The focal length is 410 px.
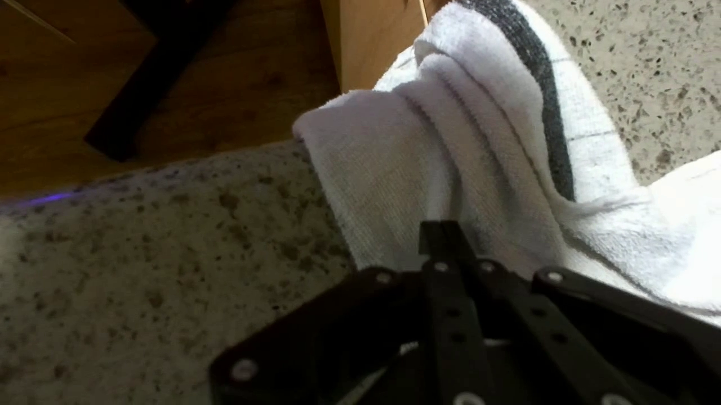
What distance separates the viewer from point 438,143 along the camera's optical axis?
18.0cm

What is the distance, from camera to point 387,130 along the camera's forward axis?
17.8 cm

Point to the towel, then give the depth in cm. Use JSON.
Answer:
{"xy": [383, 169], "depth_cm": 17.5}

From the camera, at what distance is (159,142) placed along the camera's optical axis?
102.5cm

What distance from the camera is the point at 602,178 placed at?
179mm

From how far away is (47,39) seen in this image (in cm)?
97.4

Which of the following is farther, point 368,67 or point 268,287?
point 368,67

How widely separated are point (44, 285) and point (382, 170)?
0.143 m

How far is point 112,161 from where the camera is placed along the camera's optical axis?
1.008 meters

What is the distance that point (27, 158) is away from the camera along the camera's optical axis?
98.6cm

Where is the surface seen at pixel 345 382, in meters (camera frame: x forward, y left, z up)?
(0.108, 0.005, -0.047)

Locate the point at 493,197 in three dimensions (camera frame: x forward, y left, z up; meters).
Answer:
(0.174, -0.055, 0.002)

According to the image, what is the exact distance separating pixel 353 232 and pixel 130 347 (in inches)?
4.05

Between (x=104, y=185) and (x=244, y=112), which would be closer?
(x=104, y=185)

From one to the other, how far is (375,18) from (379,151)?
40.4 cm

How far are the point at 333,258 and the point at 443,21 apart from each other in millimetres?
122

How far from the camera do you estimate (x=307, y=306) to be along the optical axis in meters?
0.106

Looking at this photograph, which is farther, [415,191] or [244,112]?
[244,112]
